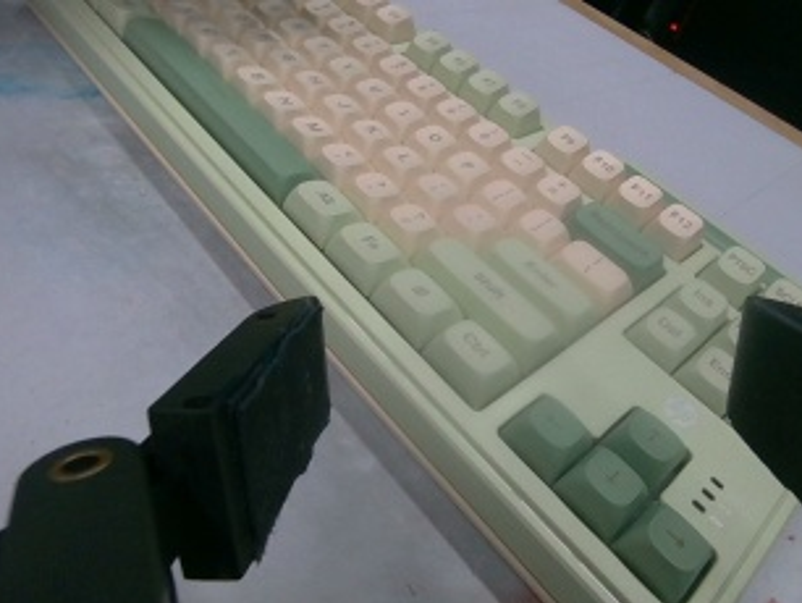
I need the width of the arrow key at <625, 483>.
Looks like 0.7 inches.
